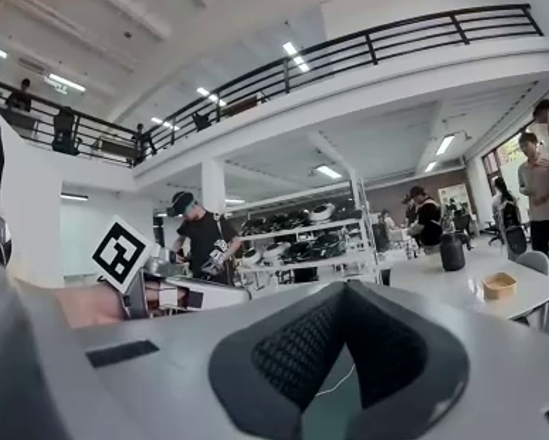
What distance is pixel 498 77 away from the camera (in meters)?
1.114

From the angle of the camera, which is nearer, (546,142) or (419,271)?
(419,271)

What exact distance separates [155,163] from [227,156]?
68.04 inches

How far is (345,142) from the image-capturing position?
3.612 m

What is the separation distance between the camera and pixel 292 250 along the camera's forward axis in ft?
9.542

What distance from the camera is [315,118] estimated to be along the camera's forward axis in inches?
91.20

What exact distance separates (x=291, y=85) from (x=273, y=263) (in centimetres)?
249.1

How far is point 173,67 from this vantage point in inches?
169.90

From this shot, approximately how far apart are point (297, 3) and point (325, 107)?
2.580 meters

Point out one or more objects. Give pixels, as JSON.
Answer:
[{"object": "container", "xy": [500, 286]}]

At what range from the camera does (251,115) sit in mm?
2717

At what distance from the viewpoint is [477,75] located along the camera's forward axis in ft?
4.117

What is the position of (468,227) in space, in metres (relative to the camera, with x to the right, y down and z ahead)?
(4.437, 0.395, 3.724)

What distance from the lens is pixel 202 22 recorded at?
12.663 ft

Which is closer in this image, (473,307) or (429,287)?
(473,307)

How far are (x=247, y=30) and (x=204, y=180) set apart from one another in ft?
9.737

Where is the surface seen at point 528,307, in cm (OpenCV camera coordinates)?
(73.6, 33.6, 36.1)

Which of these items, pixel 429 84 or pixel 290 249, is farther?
pixel 290 249
